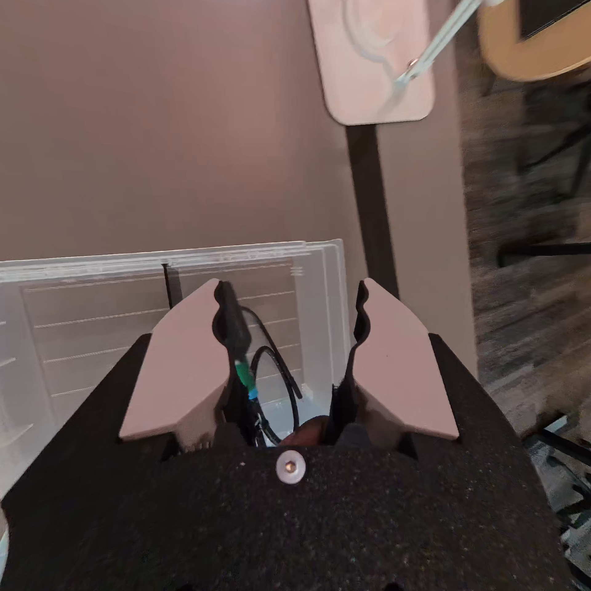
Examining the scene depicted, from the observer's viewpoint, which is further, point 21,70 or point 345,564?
point 21,70

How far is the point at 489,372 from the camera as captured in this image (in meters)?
1.520

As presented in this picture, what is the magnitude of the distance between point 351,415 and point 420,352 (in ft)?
0.101

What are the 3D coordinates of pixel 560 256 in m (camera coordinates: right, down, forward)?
(1.741, -0.256, 1.628)

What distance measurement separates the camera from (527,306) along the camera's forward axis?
157.0 centimetres

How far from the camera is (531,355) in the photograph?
5.375ft

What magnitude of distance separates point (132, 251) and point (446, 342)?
0.462 m

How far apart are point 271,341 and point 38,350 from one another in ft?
0.735

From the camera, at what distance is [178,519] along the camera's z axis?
0.043m

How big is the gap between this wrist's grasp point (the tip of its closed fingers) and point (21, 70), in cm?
30.1

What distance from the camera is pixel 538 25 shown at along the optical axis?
0.529ft

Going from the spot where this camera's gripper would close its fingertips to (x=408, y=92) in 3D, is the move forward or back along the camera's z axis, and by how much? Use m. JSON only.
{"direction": "forward", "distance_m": 0.184}

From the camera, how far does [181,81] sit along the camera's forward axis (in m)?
0.248

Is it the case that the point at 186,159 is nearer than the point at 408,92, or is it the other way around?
the point at 186,159

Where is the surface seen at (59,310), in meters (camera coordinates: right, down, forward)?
(-0.225, 0.014, 0.236)

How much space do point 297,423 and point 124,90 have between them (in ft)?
1.301

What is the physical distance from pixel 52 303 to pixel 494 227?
1.824m

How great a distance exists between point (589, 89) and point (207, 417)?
2633 millimetres

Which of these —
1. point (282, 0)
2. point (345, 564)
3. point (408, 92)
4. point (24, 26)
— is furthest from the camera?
point (408, 92)

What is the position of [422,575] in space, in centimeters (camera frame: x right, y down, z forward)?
(1.9, 4.3, 3.8)

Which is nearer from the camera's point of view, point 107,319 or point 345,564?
point 345,564

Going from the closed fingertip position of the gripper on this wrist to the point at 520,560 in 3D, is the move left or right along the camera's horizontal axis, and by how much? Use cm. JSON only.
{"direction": "right", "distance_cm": 3.9}

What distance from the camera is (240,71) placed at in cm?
26.4

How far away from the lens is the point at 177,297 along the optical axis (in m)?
0.269

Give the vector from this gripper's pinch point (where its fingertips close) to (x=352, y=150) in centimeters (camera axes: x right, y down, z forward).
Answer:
(7.4, -17.7, 17.3)

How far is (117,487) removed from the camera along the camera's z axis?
0.163 ft

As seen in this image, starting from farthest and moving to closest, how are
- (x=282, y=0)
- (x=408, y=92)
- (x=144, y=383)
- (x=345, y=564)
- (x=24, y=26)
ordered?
1. (x=408, y=92)
2. (x=282, y=0)
3. (x=24, y=26)
4. (x=144, y=383)
5. (x=345, y=564)
